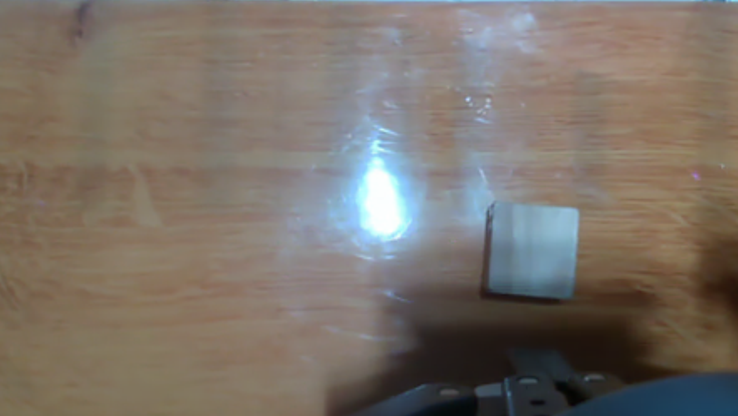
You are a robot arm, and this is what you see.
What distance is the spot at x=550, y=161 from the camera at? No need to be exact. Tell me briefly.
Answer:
The spot at x=550, y=161 sits 0.28 meters from the camera.
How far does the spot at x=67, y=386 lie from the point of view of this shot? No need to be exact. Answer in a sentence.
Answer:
From the viewpoint of this photo, the spot at x=67, y=386 is 0.28 meters away.
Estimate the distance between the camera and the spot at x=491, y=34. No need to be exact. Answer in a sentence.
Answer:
The spot at x=491, y=34 lies at roughly 0.28 meters from the camera.
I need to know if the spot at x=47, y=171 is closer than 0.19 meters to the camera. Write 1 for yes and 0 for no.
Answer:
0
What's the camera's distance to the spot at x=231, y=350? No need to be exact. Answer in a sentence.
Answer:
The camera sees the spot at x=231, y=350 at a depth of 0.28 meters.
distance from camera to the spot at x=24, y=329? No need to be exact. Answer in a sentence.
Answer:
The distance from the camera to the spot at x=24, y=329 is 0.28 meters.
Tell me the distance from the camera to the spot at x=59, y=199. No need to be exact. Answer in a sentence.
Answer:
The distance from the camera to the spot at x=59, y=199 is 0.28 meters.
